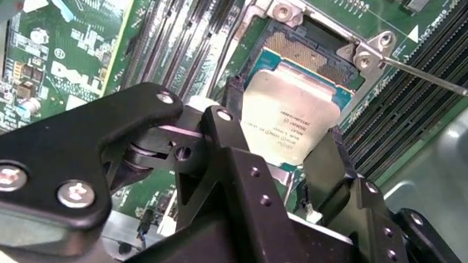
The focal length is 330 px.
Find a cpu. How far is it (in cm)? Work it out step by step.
Pixel: (293, 116)
Edge pixels: (244, 91), (324, 134)
Apparent size = sqrt((324 - 244)^2 + (134 - 91)^2) = 91 px
Physical size: about 4.2 cm
Depth = focal length * physical size / apparent size = 330 * 4.2 / 91 = 15.2 cm
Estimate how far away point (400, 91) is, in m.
0.171
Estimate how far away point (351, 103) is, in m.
0.177
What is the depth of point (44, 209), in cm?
5.6
